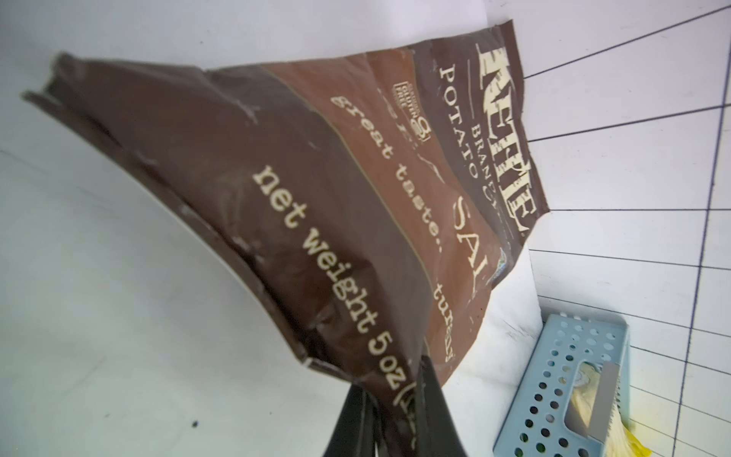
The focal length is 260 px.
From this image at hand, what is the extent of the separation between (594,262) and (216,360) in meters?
0.345

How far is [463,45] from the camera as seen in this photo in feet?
0.594

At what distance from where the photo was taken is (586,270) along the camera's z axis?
287mm

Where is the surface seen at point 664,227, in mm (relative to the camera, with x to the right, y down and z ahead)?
(248, -2, 222)

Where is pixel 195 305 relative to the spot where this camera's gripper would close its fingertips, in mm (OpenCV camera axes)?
(-69, -24, 0)

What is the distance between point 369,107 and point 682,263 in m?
0.307

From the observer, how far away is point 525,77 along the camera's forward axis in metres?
0.223

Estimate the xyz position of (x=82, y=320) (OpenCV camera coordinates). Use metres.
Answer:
(-0.089, 0.025, 0.077)

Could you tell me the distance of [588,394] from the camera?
27.1cm

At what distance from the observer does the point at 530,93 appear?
0.225 metres

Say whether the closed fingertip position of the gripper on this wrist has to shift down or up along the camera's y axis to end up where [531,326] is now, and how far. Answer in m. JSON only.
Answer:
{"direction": "down", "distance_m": 0.067}

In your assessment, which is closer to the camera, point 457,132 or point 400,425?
point 400,425

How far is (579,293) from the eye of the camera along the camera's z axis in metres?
0.308

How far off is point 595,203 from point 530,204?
56 millimetres

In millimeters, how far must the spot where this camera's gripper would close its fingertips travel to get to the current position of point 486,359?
211

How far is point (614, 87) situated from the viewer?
19.3cm

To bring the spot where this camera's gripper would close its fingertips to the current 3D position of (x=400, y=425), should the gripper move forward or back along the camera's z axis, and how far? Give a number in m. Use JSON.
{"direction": "back", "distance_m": 0.031}

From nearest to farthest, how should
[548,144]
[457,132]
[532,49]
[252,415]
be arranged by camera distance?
[252,415] < [457,132] < [532,49] < [548,144]

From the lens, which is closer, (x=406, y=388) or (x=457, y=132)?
(x=406, y=388)

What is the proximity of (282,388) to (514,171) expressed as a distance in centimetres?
23.8

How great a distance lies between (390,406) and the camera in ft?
0.227

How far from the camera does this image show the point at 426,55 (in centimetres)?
15.5

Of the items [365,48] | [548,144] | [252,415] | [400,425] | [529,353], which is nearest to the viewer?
[400,425]

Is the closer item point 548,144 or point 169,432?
point 169,432

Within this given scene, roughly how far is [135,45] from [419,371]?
0.418 feet

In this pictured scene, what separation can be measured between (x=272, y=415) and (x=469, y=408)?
0.199m

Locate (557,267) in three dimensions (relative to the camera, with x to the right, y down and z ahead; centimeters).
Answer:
(21.3, 4.2, 30.6)
